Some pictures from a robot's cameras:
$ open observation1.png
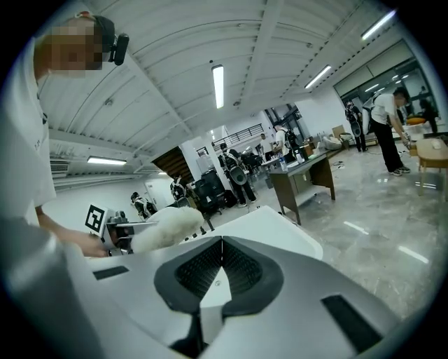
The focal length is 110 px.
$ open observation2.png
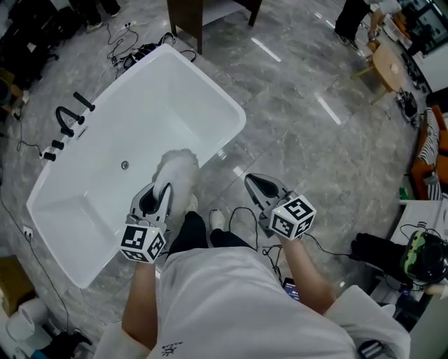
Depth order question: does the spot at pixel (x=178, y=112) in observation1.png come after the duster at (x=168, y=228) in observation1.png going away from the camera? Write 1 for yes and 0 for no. 1
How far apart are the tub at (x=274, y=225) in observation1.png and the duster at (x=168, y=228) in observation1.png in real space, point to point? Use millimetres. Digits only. 720
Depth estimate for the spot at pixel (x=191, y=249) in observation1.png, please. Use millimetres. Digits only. 78
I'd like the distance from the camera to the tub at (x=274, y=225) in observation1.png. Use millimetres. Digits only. 697
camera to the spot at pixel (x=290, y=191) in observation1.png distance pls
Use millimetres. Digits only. 1142
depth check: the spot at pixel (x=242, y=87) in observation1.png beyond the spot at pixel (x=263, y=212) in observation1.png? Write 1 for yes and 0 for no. 1
